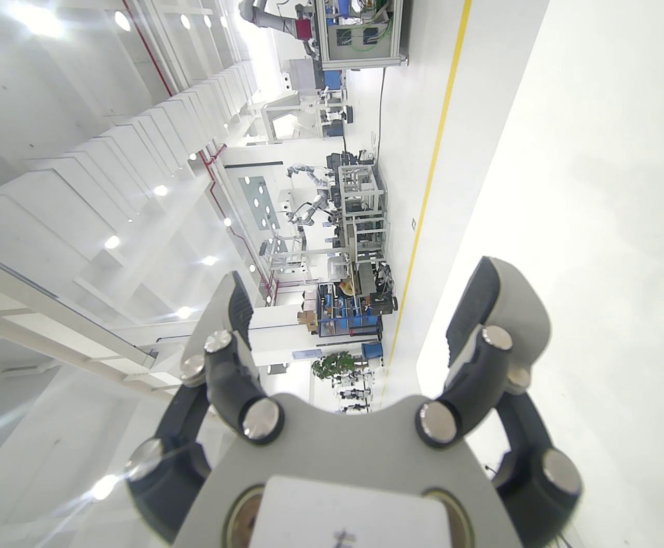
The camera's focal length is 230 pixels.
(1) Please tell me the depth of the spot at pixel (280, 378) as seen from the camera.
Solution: It's about 22.8 ft away.
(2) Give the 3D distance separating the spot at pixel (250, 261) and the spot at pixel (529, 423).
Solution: It comes to 24.4 ft.
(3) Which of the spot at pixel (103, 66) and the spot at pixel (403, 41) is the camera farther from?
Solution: The farther one is the spot at pixel (103, 66).
